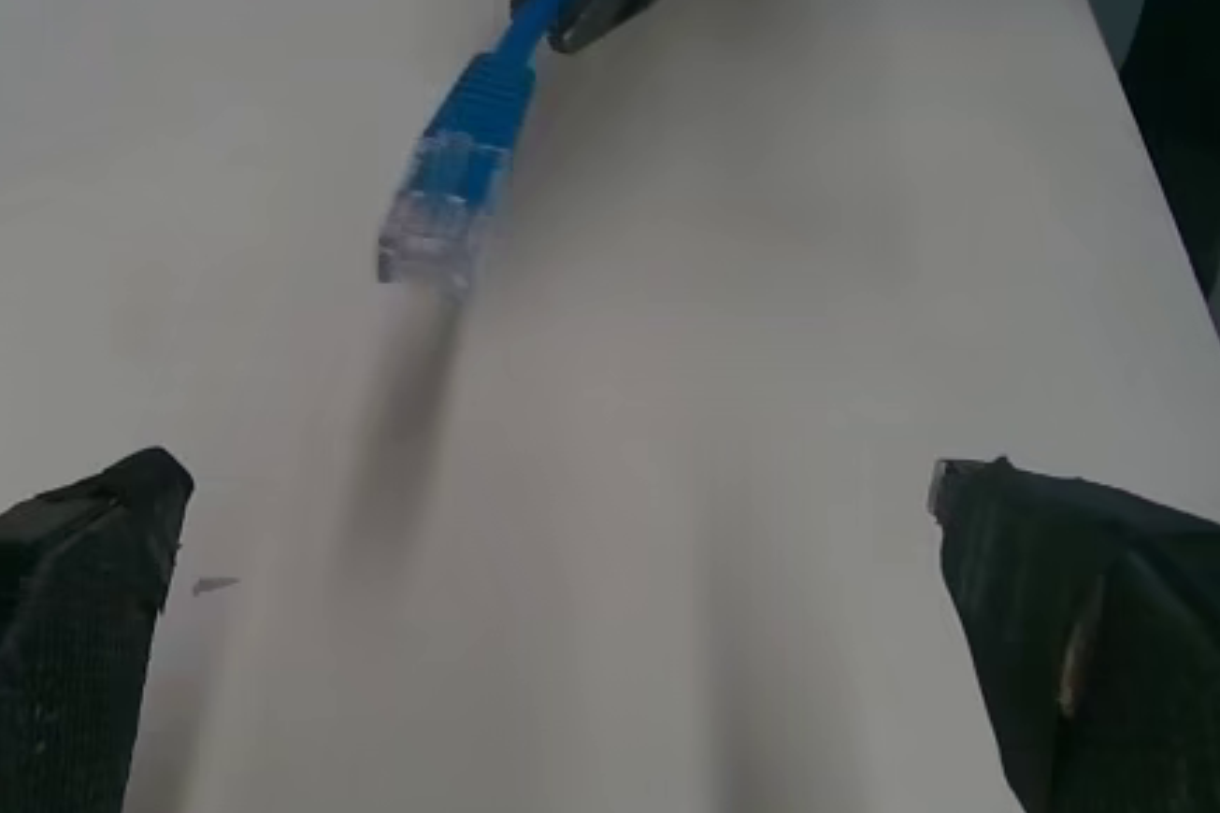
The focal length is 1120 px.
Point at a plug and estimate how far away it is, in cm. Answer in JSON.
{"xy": [433, 217], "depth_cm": 14.2}
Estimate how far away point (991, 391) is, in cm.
18.8
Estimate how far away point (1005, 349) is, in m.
0.194
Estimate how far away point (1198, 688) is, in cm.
6.6
